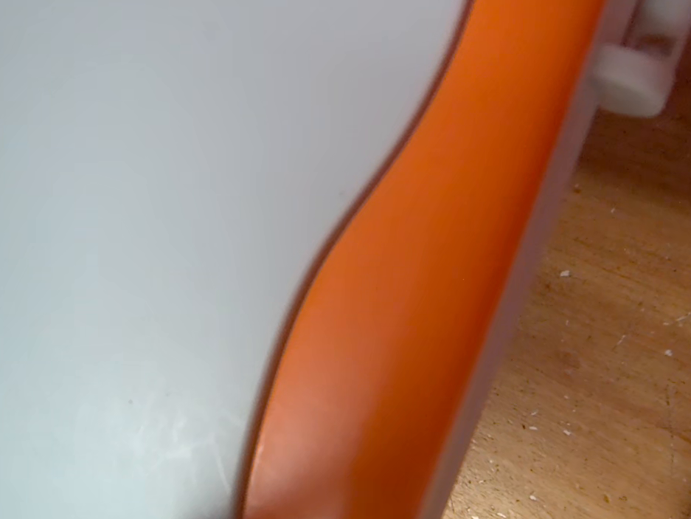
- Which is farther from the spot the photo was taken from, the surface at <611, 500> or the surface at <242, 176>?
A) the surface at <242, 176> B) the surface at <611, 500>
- B) the surface at <611, 500>
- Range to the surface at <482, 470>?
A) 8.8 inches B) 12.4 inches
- A) 8.8 inches
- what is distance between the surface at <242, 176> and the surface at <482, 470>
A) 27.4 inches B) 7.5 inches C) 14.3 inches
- B) 7.5 inches
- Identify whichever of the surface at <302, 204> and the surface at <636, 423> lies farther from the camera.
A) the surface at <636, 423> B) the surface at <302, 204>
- A) the surface at <636, 423>
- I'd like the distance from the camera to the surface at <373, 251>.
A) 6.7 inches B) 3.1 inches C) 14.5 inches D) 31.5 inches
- B) 3.1 inches
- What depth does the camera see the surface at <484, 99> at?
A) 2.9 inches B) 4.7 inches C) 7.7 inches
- A) 2.9 inches
